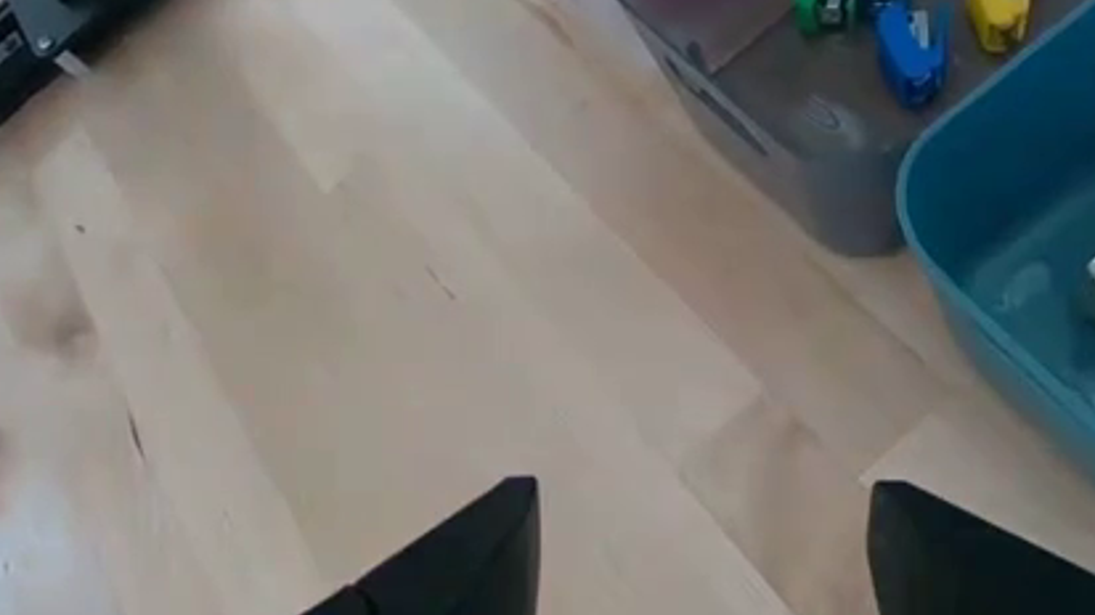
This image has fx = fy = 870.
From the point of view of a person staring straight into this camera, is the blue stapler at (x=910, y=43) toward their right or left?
left
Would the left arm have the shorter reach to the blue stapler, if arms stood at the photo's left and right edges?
no
